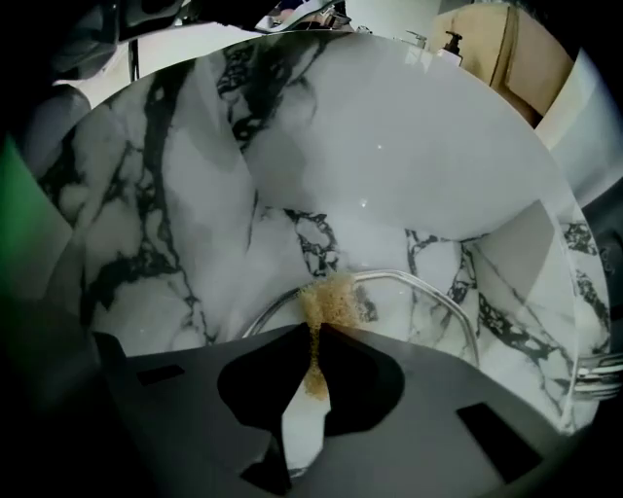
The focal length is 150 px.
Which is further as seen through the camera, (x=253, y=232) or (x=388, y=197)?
(x=253, y=232)

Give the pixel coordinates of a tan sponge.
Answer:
[331,296]

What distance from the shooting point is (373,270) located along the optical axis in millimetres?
156

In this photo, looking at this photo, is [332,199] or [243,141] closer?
[243,141]

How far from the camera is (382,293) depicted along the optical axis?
0.15 meters

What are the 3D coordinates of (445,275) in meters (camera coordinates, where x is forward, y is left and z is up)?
(0.154, -0.170, -0.033)

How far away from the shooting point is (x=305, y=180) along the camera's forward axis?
0.456 ft

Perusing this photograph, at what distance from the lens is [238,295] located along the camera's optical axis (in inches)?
5.48

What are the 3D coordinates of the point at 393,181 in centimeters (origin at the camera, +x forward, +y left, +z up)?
(11.9, -7.3, 6.4)

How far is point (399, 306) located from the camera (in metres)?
0.14

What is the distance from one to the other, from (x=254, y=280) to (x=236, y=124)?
0.477 ft

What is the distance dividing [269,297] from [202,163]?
0.13 meters

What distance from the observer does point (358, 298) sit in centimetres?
14.4

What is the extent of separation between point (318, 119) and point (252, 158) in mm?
70

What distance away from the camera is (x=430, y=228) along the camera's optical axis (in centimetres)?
16.7

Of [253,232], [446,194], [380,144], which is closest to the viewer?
[380,144]

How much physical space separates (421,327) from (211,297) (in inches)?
8.25

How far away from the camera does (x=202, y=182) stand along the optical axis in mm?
82
